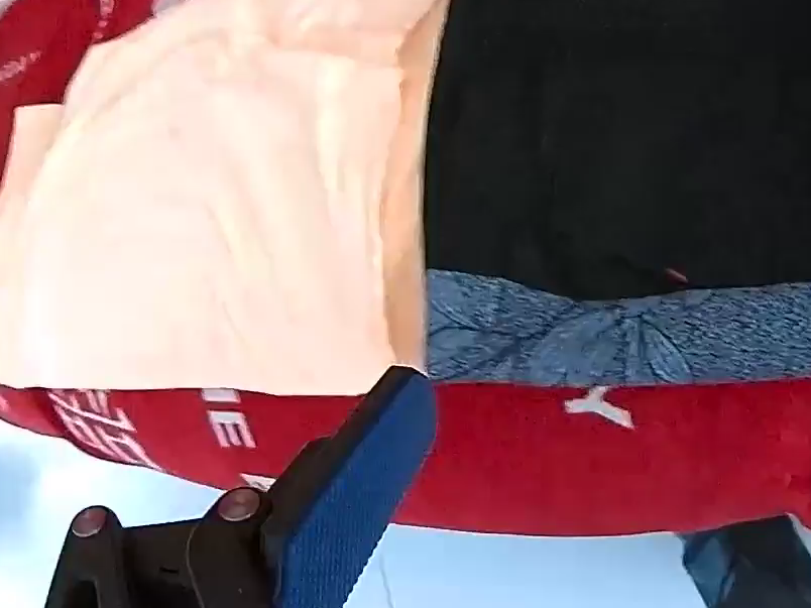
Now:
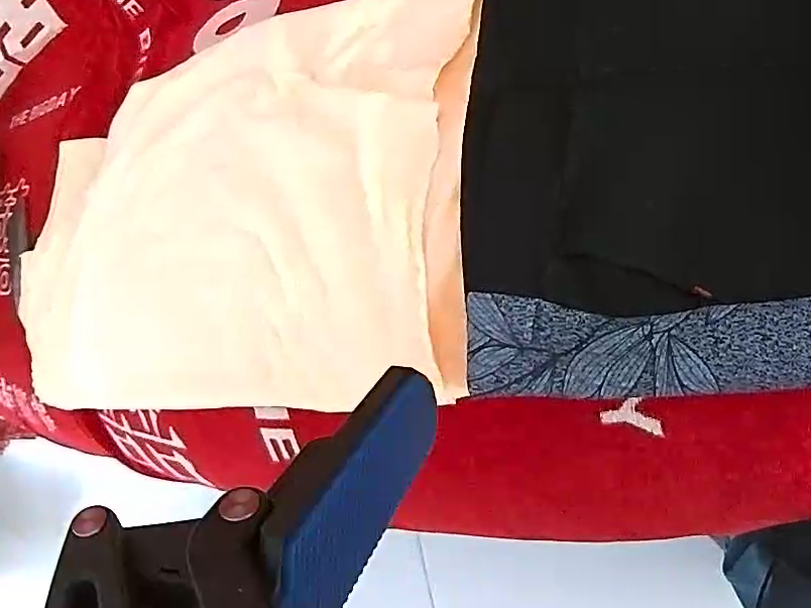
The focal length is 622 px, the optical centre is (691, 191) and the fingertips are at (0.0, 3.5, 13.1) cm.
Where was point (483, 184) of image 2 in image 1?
[450, 157]
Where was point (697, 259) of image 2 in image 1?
[674, 242]
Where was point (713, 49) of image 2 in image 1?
[696, 22]
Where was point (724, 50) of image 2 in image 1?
[708, 23]
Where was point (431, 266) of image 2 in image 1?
[389, 243]
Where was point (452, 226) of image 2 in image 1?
[412, 200]
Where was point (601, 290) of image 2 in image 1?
[571, 272]
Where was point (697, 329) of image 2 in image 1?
[671, 314]
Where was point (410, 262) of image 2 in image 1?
[366, 238]
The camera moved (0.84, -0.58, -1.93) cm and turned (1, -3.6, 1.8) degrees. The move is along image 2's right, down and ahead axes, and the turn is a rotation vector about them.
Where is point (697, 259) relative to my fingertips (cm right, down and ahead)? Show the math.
Same point in image 1: (674, 242)
Lens distortion: small
Corrected for the turn = (674, 242) rotated by (-1, 3.6, -1.8) degrees = (715, 253)
Disparity in x = 715 - 697 = 18 px
Pixels from centre = 715 - 691 = 24 px
Depth = (focal length * move right - pixels from centre * move ahead) / disparity = (622 * 0.84 - 24 * (-1.93)) / 18 = (522.48 - (-46.32)) / 18 = 568.8 / 18 = 31.6 cm
Right of the camera = (x - centre x) * depth / focal length = (697 - 691) * 31.6 / 622 = 0.3 cm
Down from the camera = (y - centre y) * depth / focal length = (259 - 191) * 31.6 / 622 = 3.5 cm
From the fingertips = (right, down, depth) - fingertips = (0.3, 3.5, 31.6) - (0.0, 3.5, 13.1) = (0.3, 0.0, 18.5) cm
Would the fingertips close on that exact spot? no
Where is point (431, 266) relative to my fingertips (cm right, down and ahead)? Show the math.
Same point in image 1: (389, 243)
Lens distortion: too large to triangulate
Depth by eye ≈ 33.8 cm
Right of the camera ≈ -15.2 cm
Down from the camera ≈ 4.4 cm
From the fingertips = (right, down, depth) - fingertips = (-15.2, 4.4, 33.8) - (0.0, 3.5, 13.1) = (-15.2, 0.9, 20.7) cm
Would the fingertips close on that exact spot? no
